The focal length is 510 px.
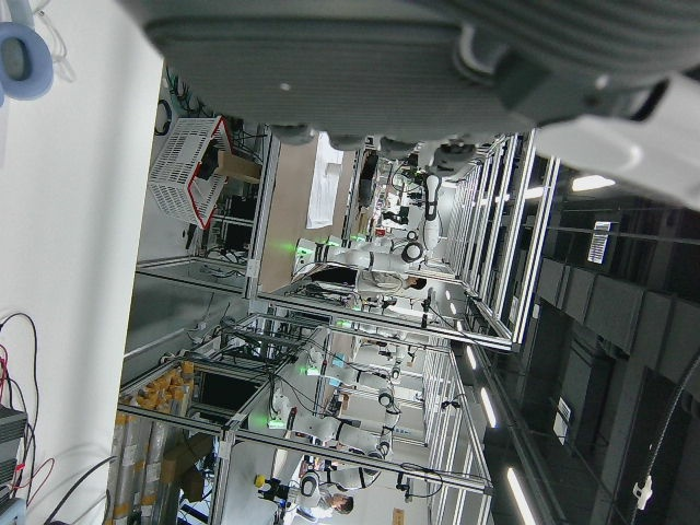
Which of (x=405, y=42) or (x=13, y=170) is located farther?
(x=13, y=170)

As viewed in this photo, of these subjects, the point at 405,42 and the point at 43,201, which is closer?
the point at 405,42

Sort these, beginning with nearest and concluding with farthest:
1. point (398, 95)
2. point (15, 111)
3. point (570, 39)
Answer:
point (570, 39)
point (398, 95)
point (15, 111)

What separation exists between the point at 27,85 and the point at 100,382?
0.58 m

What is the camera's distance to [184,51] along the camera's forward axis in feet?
0.33

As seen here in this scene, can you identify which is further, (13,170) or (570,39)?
(13,170)

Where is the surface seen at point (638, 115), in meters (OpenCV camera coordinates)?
(0.055, -0.028, 0.098)

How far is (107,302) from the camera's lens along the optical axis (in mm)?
1013

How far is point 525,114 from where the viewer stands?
9.5cm

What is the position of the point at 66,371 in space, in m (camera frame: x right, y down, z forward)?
(-0.547, 0.213, 0.967)

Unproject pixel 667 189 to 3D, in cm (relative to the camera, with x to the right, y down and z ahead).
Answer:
(7.0, -1.6, 11.2)

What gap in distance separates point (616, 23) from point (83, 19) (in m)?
1.03

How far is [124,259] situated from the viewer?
3.391 ft

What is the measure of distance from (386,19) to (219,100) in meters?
0.05

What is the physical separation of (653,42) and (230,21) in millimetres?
69

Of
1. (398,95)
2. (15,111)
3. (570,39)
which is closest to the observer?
(570,39)

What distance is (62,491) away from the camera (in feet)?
3.27

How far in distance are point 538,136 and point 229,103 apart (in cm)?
7.0

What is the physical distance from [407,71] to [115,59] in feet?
3.33

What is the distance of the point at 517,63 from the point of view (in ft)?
0.28

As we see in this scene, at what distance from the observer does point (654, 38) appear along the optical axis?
7.4 centimetres

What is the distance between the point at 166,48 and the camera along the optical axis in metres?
0.10

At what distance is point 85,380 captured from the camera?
100.3 cm
